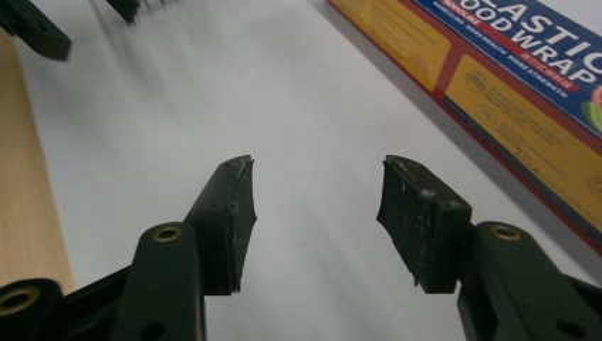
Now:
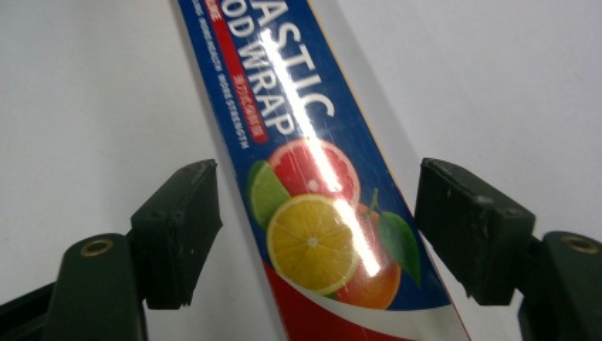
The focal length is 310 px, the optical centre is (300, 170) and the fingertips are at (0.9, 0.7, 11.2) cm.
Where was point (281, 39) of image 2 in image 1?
[538, 25]
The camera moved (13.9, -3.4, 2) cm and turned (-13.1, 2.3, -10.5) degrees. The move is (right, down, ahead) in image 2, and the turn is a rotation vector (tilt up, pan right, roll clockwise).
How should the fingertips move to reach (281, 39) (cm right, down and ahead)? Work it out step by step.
In image 1: (538, 25)
Lens distortion: small
Corrected for the turn = (538, 25) rotated by (13.1, -2.3, 10.5) degrees = (578, -13)
Disparity in x = 578 - 281 = 297 px
Pixels from centre = 578 - 300 = 278 px
Depth = (focal length * move right - pixels from centre * move ahead) / disparity = (310 * 13.9 - 278 * 2) / 297 = (4309 - 556) / 297 = 3753 / 297 = 12.6 cm
Right of the camera = (x - centre x) * depth / focal length = (281 - 300) * 12.6 / 310 = -0.8 cm
Down from the camera = (y - centre y) * depth / focal length = (39 - 170) * 12.6 / 310 = -5.3 cm
From the fingertips = (right, down, depth) - fingertips = (-0.8, -5.3, 12.6) - (0.9, 0.7, 11.2) = (-1.7, -6.0, 1.4) cm
Is that point where the fingertips would close? no
